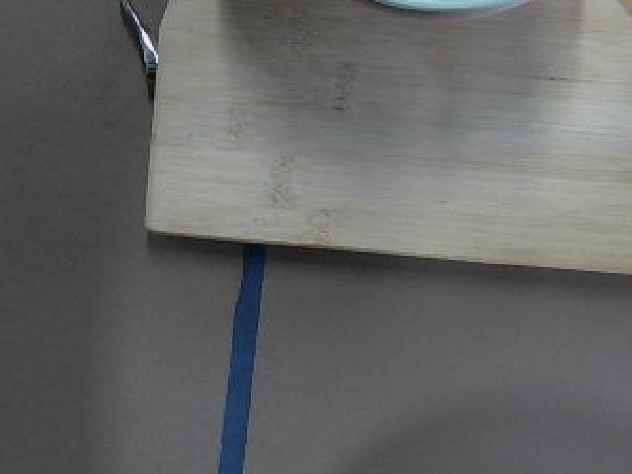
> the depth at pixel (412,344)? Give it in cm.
I'd say 35.5 centimetres.
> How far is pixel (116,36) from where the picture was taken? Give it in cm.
Estimated at 33.5 centimetres.
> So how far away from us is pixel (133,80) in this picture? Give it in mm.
That's 337 millimetres.
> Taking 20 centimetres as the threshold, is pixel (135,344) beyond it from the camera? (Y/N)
Y.
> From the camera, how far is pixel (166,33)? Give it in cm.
That's 32.7 centimetres.
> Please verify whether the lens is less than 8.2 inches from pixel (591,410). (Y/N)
N.
